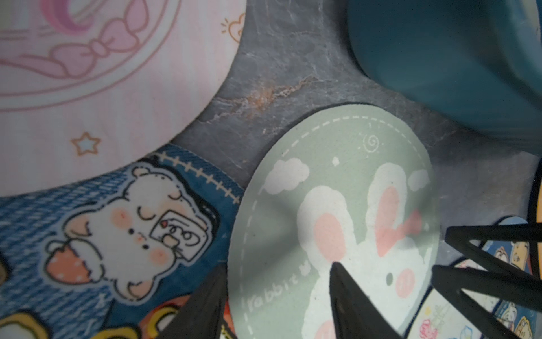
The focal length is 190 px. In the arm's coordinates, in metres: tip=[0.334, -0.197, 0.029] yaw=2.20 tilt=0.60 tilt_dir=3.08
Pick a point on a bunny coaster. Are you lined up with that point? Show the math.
Bunny coaster: pixel (339, 200)
Where the gripper would land if lowered vertically: (264, 263)
Error right in the image: about 0.053 m
Error up in the image: about 0.028 m
Image right, in the arm's axes = (cos(yaw), sin(yaw)) = (cos(2.20), sin(2.20)) = (-0.589, 0.808)
Image up, in the arm's axes = (-sin(yaw), cos(yaw)) = (-0.808, -0.589)
Move = error right * image right + error up * image up = 0.053 * (-0.589, 0.808) + 0.028 * (-0.808, -0.589) = (-0.054, 0.026) m
Target = tip + move = (0.334, -0.197) + (-0.054, 0.026) = (0.280, -0.171) m
Length of the move = sqrt((-0.054)^2 + 0.026^2) = 0.060 m
Lined up (within 0.02 m)? 0.060 >= 0.02, so no
